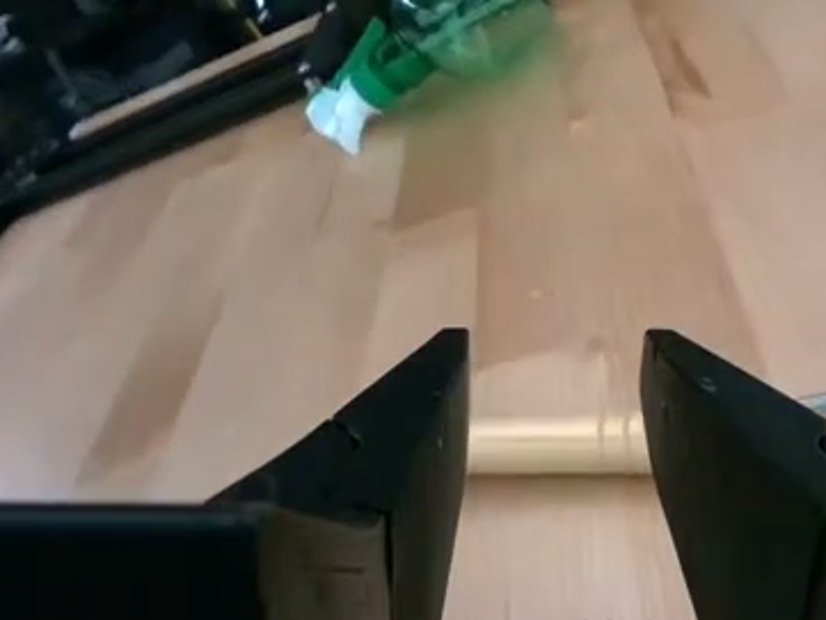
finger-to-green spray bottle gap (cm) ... 33.3
